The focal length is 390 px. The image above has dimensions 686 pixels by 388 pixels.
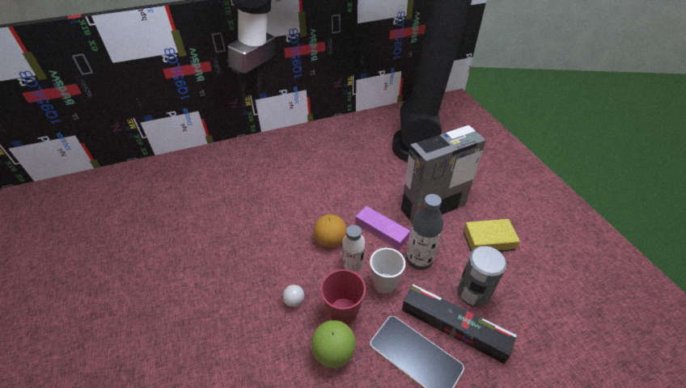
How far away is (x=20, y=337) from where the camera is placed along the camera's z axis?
750 mm

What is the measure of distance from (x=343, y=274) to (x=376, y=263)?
0.286ft

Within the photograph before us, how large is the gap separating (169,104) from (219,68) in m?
0.166

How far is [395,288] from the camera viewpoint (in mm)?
817

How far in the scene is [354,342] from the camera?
0.690 meters

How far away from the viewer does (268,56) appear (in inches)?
38.31

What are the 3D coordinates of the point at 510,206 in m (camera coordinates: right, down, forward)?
(0.413, 0.031, 0.973)

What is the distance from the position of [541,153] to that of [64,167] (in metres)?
2.351

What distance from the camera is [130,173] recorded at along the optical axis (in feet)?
3.504

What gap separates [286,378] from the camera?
69.4 centimetres

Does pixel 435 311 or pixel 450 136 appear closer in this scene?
pixel 435 311

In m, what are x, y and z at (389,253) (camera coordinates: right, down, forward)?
(0.094, 0.120, 0.798)

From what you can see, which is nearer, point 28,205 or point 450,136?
point 450,136

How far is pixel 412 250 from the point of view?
818 mm

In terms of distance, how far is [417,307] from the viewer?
2.443 feet

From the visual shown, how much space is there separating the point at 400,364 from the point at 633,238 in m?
1.798

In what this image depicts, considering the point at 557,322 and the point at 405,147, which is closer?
the point at 557,322

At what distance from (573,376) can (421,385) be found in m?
0.270

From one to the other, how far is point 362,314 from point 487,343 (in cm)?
23.4

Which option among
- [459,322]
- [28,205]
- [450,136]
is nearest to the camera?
[459,322]

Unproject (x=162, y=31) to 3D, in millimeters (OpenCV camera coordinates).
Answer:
(-417, -376, 909)

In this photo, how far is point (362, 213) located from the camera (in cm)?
92.2

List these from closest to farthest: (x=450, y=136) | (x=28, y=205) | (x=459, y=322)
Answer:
(x=459, y=322)
(x=450, y=136)
(x=28, y=205)
